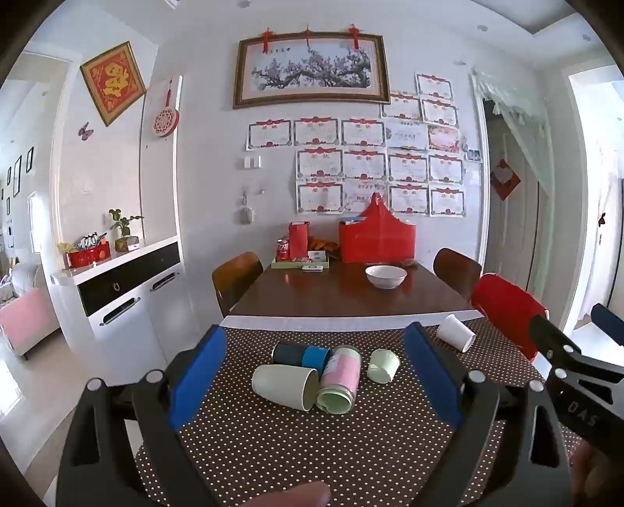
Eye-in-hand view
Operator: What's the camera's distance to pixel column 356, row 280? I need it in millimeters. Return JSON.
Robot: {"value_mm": 1037}
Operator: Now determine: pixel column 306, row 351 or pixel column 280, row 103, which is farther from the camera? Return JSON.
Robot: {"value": "pixel column 280, row 103"}
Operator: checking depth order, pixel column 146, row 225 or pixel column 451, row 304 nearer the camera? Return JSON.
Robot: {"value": "pixel column 451, row 304"}
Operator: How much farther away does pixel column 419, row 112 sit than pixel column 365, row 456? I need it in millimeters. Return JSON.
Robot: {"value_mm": 963}
